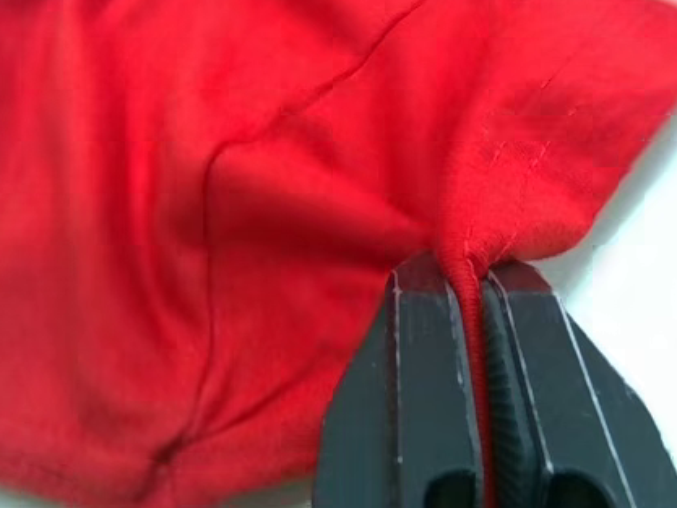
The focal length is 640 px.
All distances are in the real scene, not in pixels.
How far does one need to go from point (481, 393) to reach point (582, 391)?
0.013 metres

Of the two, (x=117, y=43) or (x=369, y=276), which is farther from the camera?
(x=117, y=43)

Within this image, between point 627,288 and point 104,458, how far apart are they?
0.292 ft

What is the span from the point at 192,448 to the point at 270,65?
2.84 inches

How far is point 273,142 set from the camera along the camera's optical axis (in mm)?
114

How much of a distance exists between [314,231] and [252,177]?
0.014 metres

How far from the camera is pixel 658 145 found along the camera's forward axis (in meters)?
0.109

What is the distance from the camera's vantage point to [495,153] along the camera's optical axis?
9.3cm

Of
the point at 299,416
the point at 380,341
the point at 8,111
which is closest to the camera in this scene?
the point at 380,341

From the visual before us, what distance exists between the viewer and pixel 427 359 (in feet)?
0.219

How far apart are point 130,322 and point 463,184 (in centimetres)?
6.2

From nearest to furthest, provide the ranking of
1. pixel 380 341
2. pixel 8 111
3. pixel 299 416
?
1. pixel 380 341
2. pixel 299 416
3. pixel 8 111

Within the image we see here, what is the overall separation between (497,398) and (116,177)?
0.087 meters

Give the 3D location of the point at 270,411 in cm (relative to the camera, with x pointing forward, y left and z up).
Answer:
(10.1, 1.0, -2.4)

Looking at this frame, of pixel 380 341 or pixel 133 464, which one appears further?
pixel 133 464

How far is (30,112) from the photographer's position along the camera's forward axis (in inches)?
5.57

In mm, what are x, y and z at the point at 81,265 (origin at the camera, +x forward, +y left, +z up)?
(117, 45, -2)

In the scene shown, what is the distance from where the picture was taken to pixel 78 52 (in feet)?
0.457

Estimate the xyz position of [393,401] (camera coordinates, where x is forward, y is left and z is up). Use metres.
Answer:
(0.064, -0.006, -0.015)

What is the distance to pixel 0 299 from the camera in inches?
4.87

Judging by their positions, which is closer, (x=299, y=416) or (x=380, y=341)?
(x=380, y=341)

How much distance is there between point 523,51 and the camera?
3.95 inches

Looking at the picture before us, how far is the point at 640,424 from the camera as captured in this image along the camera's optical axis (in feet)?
0.201
